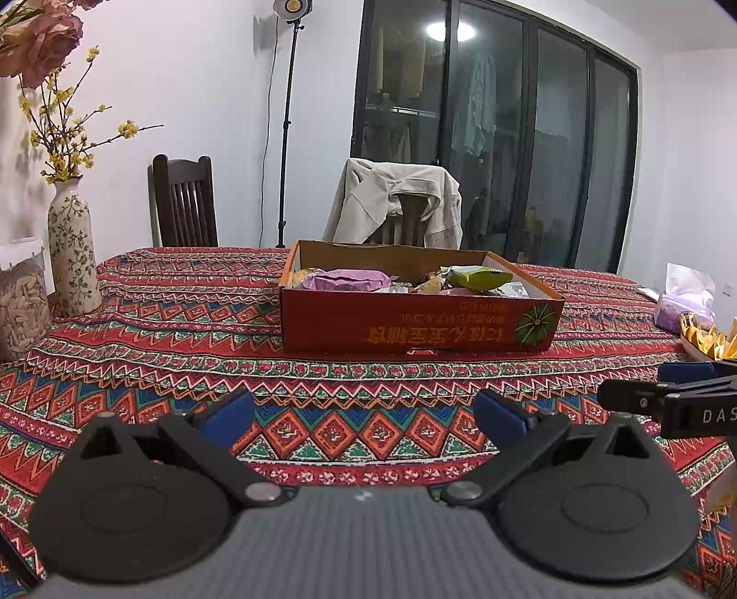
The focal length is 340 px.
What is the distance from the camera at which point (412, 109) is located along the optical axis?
1949 mm

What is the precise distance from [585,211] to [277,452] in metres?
2.81

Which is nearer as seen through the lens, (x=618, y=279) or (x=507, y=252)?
(x=618, y=279)

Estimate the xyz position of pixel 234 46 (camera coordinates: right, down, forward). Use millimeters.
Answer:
(-573, -1146, 1111)

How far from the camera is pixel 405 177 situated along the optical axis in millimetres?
1333

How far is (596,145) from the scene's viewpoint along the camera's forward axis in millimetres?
2030

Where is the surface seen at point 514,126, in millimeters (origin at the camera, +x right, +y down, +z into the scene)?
(1047, -1257, 2000)

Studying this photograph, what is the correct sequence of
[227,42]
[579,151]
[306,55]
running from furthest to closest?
1. [579,151]
2. [306,55]
3. [227,42]

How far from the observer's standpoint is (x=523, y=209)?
213.6 cm

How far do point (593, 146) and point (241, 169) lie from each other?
8.069 ft

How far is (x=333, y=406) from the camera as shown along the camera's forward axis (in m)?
0.28

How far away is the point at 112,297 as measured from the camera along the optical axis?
0.41m

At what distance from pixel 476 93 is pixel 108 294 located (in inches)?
92.37

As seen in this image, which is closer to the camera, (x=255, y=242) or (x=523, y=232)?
(x=255, y=242)

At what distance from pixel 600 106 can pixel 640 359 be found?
8.841ft

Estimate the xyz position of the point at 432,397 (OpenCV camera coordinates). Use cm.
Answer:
(6.1, 8.1, 29.7)

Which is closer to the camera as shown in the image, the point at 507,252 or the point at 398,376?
the point at 398,376

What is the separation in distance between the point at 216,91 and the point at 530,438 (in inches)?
56.52

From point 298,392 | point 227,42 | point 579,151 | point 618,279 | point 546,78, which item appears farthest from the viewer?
point 579,151

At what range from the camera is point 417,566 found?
41 millimetres

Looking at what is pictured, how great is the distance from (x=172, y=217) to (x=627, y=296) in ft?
3.85

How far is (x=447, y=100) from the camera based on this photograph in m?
1.86
